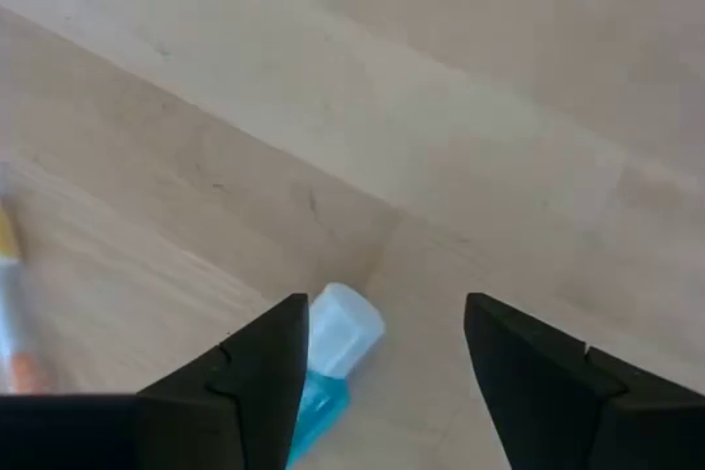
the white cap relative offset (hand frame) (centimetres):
1.1 left, 1.6 down, 2.1 forward
